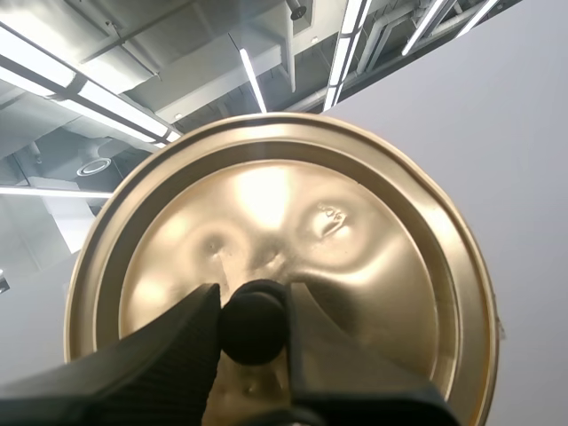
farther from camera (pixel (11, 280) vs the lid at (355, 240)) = pixel (11, 280)
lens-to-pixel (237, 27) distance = 8.3 ft
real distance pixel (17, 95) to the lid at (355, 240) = 9.3 ft
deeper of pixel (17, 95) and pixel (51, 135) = pixel (51, 135)
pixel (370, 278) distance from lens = 0.5 ft
